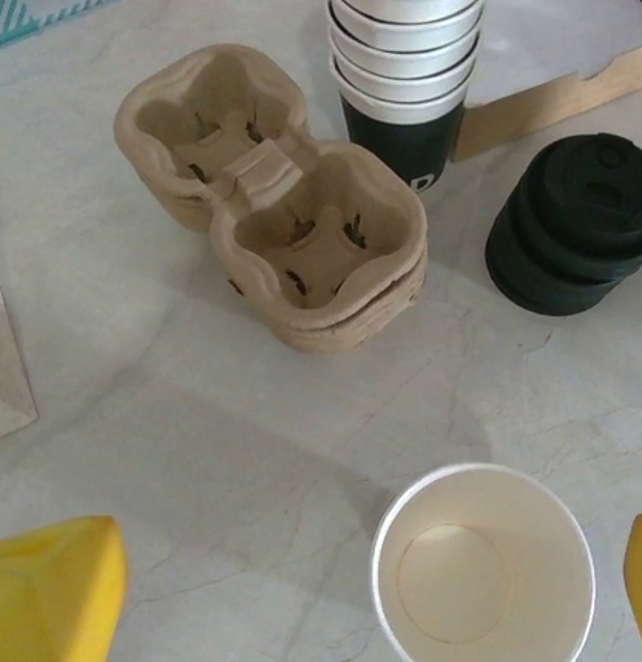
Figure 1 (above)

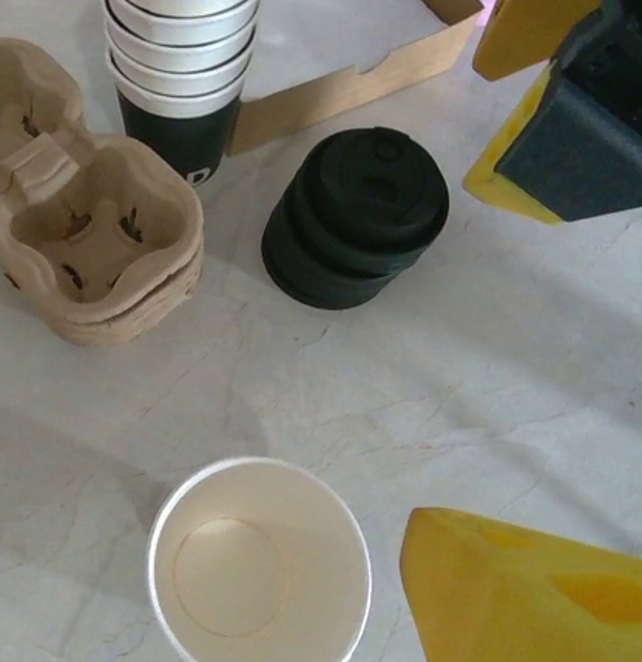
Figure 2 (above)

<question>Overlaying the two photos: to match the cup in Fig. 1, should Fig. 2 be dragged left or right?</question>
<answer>right</answer>
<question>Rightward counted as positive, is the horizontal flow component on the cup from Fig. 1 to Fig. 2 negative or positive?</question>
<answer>negative</answer>
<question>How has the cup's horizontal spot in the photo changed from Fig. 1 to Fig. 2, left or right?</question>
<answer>left</answer>
